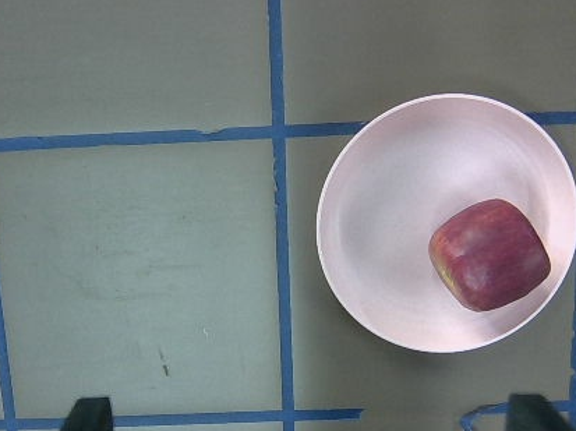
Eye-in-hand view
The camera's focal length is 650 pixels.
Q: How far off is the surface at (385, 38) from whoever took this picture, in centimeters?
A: 49.6 cm
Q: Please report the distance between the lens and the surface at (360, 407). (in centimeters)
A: 53.4 cm
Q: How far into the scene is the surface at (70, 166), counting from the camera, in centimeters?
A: 50.4 cm
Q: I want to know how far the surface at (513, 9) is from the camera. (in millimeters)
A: 494 mm
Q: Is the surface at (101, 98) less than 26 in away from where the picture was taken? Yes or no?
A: Yes
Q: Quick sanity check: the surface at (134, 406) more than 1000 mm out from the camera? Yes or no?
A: No
